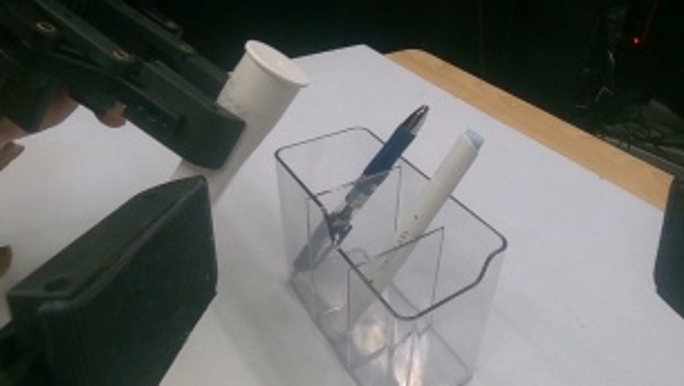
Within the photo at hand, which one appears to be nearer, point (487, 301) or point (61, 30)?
point (61, 30)

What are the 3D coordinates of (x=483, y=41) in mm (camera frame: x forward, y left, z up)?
(1624, -491, 525)

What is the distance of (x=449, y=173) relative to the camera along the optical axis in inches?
9.06

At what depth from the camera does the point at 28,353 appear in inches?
2.29

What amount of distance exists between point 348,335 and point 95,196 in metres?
0.264

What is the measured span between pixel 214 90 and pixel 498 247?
0.140 meters

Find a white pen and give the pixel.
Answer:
(436, 189)

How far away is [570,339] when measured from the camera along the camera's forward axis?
0.291 meters

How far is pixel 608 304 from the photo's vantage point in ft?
1.022

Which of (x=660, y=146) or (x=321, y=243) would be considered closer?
(x=321, y=243)

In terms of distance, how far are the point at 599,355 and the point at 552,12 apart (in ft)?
4.939

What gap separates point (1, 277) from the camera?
0.316m

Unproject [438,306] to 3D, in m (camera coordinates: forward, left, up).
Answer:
(0.204, -0.041, -0.047)

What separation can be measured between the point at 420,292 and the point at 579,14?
5.012 ft

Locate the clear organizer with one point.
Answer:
[445,337]

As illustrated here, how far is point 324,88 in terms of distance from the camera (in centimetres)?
58.1

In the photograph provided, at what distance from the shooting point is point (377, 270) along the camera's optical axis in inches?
9.69

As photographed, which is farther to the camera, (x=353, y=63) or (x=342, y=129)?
(x=353, y=63)

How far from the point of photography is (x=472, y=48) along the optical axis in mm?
1608

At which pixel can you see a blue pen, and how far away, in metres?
(373, 173), 0.274 metres
